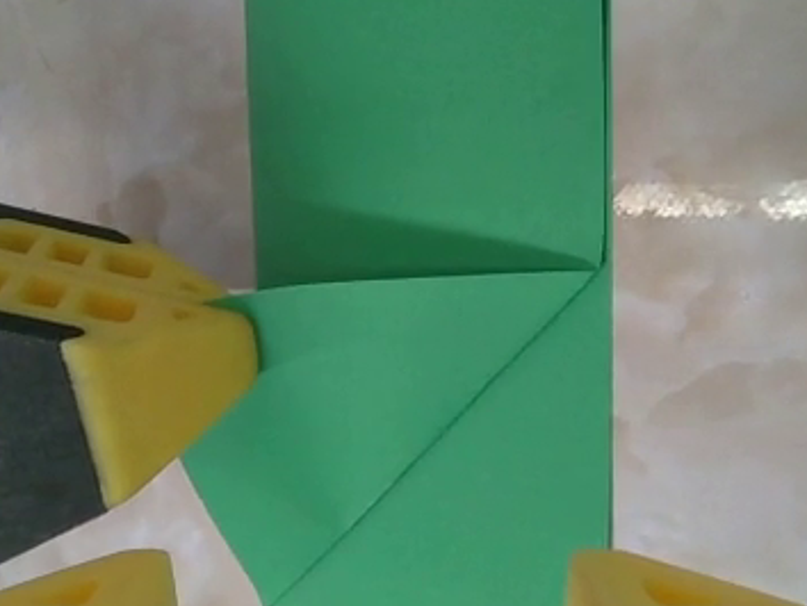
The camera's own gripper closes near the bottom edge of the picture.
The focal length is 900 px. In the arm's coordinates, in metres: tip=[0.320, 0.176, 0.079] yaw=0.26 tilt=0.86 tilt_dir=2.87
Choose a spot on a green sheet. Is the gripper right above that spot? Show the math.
Green sheet: at (404, 484)
Going straight down, the gripper lands at: (687, 454)
Error right in the image: about -0.062 m
Error up in the image: about -0.019 m
Image right, in the arm's axes = (cos(yaw), sin(yaw)) = (cos(0.26), sin(0.26)) = (0.966, 0.257)
Image up, in the arm's axes = (-sin(yaw), cos(yaw)) = (-0.257, 0.966)
Move = error right * image right + error up * image up = -0.062 * (0.966, 0.257) + (-0.019) * (-0.257, 0.966) = (-0.055, -0.034) m
New position = tip + move = (0.320, 0.176) + (-0.055, -0.034) = (0.265, 0.142) m
Length of the move = sqrt((-0.055)^2 + (-0.034)^2) = 0.065 m
Lined up (within 0.02 m)? 0.065 >= 0.02, so no
